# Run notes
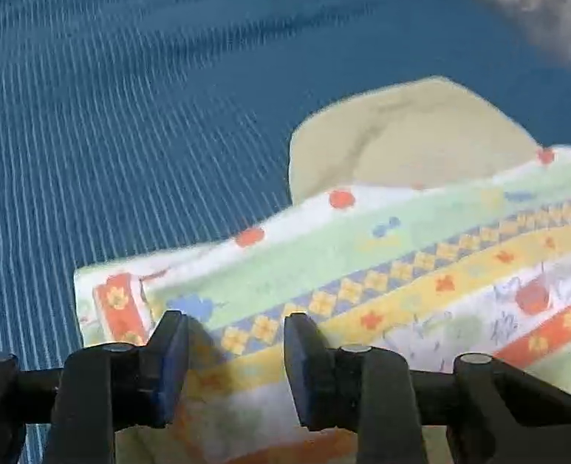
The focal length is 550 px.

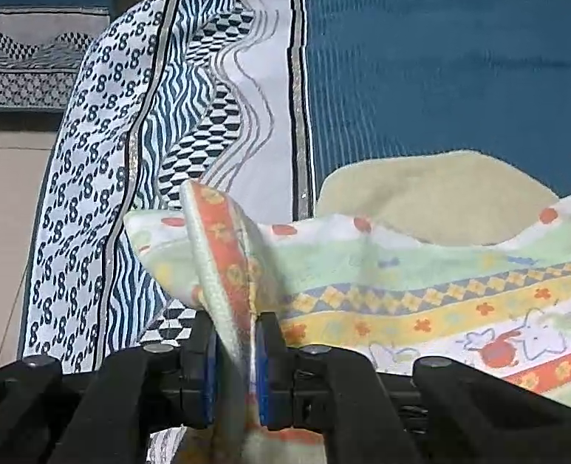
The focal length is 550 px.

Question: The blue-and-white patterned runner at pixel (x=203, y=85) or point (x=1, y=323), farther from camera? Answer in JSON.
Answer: {"answer": "point (x=1, y=323)"}

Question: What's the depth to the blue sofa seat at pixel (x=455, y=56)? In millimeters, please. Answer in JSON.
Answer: {"answer_mm": 379}

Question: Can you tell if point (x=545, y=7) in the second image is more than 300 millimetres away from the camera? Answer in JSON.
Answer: {"answer": true}

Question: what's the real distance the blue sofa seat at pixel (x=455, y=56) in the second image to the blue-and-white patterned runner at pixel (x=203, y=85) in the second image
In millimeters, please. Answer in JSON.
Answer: {"answer_mm": 187}

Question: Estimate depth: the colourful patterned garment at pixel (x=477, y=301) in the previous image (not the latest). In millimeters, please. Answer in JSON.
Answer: {"answer_mm": 178}

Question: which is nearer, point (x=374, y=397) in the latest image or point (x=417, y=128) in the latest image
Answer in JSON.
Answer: {"answer": "point (x=374, y=397) in the latest image"}

